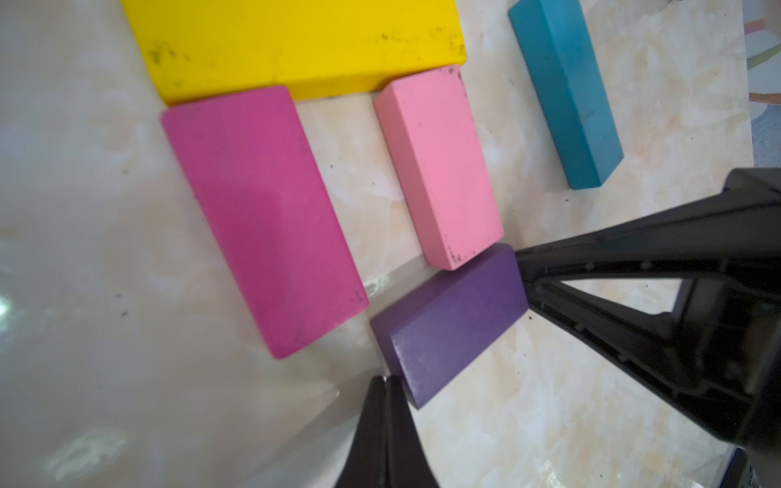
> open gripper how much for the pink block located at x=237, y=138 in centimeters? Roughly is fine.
roughly 3 cm
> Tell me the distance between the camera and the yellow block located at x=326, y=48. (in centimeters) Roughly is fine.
roughly 7 cm
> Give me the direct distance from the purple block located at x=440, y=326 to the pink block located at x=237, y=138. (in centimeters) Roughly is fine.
roughly 8 cm
